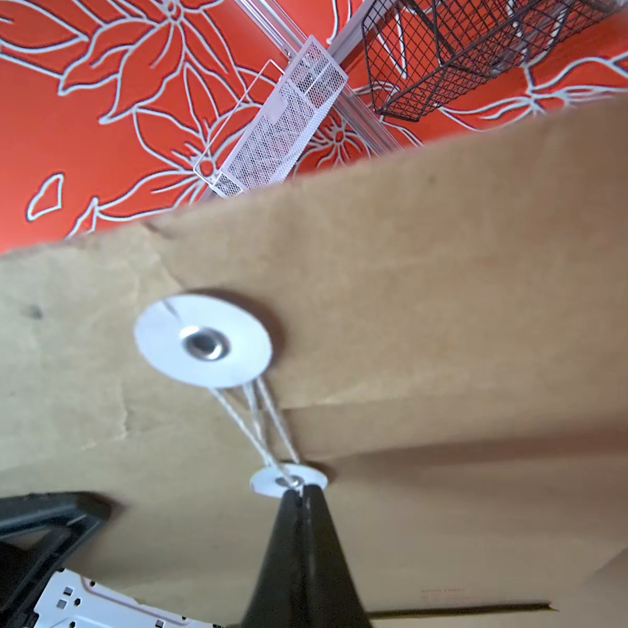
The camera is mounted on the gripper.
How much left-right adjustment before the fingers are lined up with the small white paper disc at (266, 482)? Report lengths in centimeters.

Should be 1.3 centimeters to the left.

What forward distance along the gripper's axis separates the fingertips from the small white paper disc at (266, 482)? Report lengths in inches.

The small white paper disc at (266, 482) is 0.7 inches ahead.

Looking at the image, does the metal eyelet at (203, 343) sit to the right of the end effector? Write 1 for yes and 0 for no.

0

